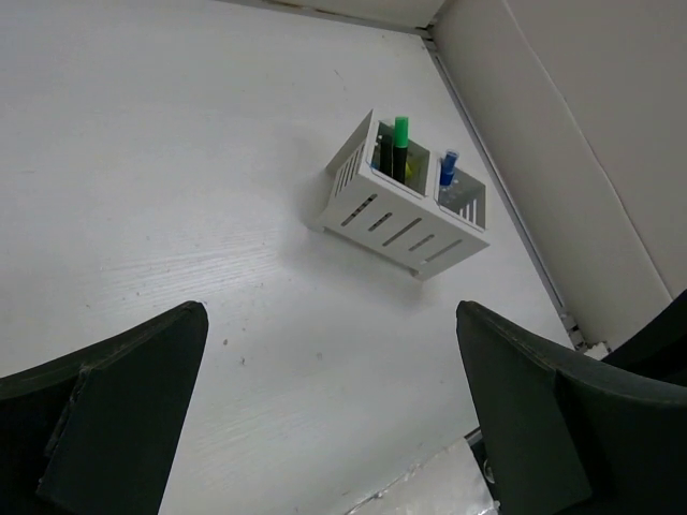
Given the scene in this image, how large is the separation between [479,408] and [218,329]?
1.158ft

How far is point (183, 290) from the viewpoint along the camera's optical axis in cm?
43.1

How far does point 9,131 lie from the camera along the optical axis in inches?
16.04

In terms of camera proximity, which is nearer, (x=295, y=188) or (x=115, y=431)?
(x=115, y=431)

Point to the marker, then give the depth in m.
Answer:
(399,145), 0.481 m

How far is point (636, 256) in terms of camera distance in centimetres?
68.1

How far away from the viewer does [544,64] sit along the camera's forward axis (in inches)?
29.09

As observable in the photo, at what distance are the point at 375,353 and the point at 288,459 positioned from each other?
0.160 metres

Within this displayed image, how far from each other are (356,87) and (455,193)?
27.3 cm

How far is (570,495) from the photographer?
7.7cm

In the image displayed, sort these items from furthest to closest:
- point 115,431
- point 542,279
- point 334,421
point 542,279 → point 334,421 → point 115,431

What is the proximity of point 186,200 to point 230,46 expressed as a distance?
26.5cm

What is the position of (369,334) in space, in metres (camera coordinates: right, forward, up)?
(0.029, 0.523, -0.088)

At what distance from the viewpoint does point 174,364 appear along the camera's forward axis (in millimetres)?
123

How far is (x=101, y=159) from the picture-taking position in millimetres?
441

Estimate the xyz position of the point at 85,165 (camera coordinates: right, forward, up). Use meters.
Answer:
(-0.270, 0.430, 0.101)

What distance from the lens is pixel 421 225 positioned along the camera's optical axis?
494 millimetres

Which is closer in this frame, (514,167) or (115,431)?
(115,431)

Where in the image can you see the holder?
(403, 209)
